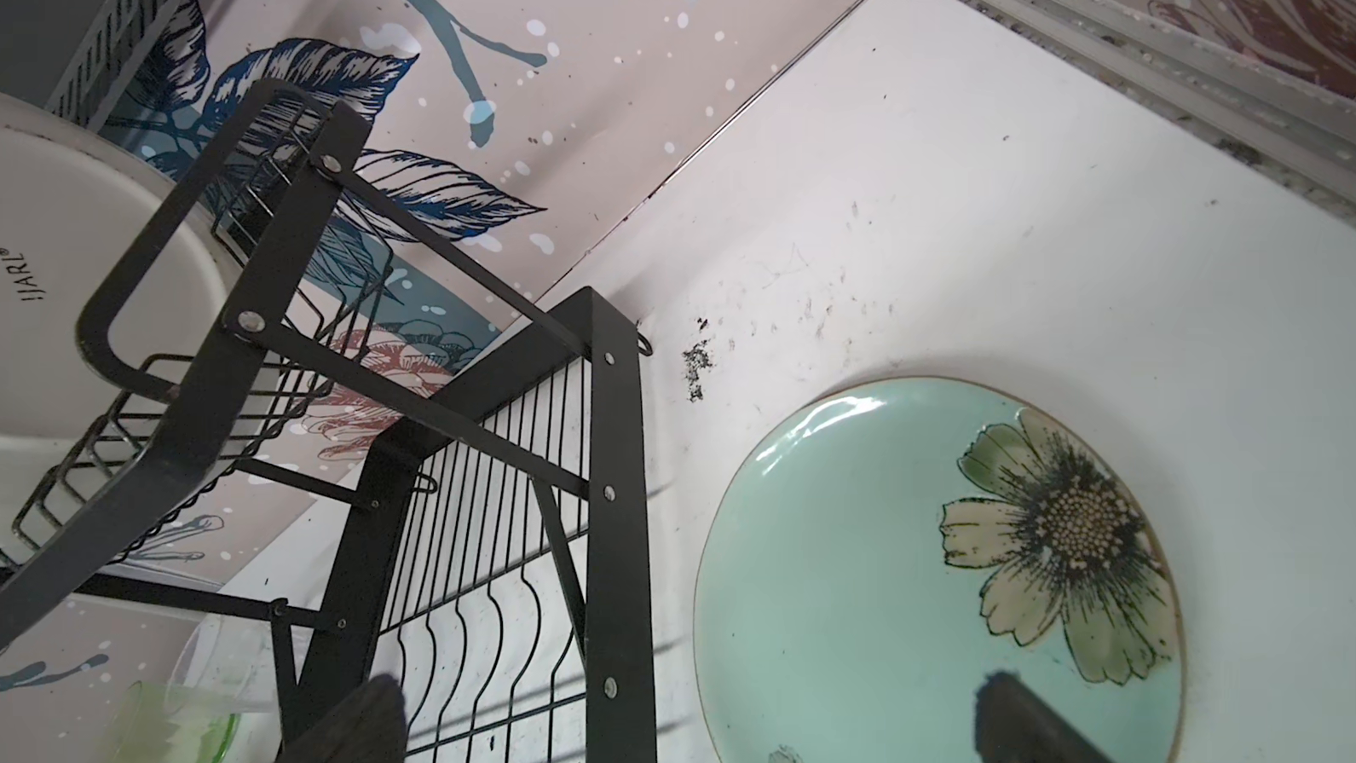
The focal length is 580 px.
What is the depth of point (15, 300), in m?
0.24
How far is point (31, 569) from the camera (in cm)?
21.0
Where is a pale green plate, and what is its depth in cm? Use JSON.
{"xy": [874, 589], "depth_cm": 26.1}
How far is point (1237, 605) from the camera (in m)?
0.19
